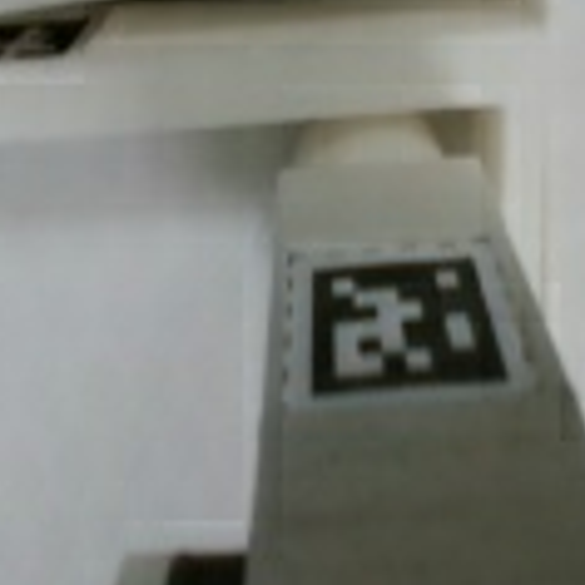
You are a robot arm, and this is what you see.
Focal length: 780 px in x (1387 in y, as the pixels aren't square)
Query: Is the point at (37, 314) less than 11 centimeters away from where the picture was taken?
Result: no
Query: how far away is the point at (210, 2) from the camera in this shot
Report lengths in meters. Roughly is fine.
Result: 0.12 meters, roughly.
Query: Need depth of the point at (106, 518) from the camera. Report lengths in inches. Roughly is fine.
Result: The camera is 6 inches from the point at (106, 518).
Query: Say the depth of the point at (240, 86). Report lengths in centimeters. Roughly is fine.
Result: I'd estimate 11 centimeters.
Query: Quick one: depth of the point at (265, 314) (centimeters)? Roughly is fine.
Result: Around 15 centimeters.
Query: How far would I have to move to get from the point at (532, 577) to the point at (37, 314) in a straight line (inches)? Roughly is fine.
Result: ~4 inches
